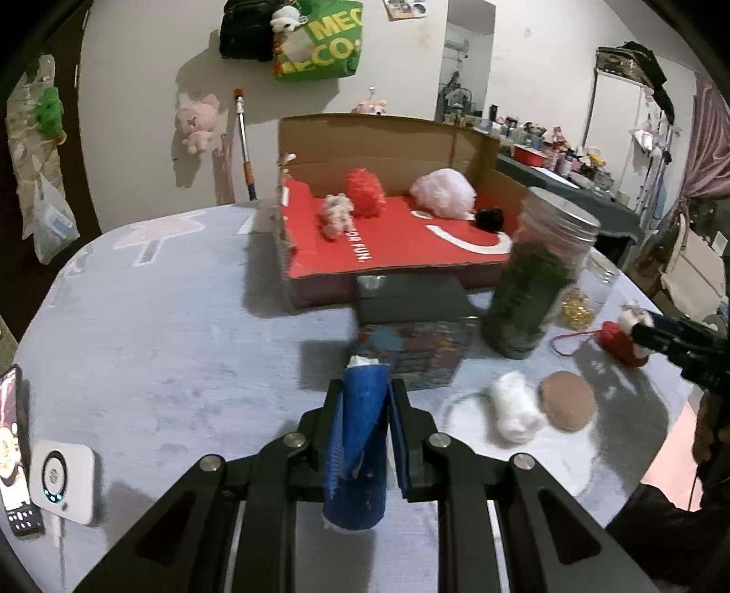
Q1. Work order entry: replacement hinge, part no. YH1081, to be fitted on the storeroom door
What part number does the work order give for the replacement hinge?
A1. YH1081

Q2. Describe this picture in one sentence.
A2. Black gripper jaws close around a blue cylindrical object above a pale grey table holding an open cardboard box, jars and other small items, in a cluttered room.

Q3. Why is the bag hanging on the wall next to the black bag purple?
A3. It isn't purple; that bag is green with yellow lettering.

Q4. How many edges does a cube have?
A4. Twelve edges

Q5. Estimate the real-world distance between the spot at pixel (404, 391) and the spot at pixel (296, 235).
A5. 209 mm

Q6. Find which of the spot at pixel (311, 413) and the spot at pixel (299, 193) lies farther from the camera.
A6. the spot at pixel (299, 193)

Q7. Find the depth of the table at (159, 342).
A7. 184 mm

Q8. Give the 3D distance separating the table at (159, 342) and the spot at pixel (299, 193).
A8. 257 mm

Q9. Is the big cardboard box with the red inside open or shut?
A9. It is open.

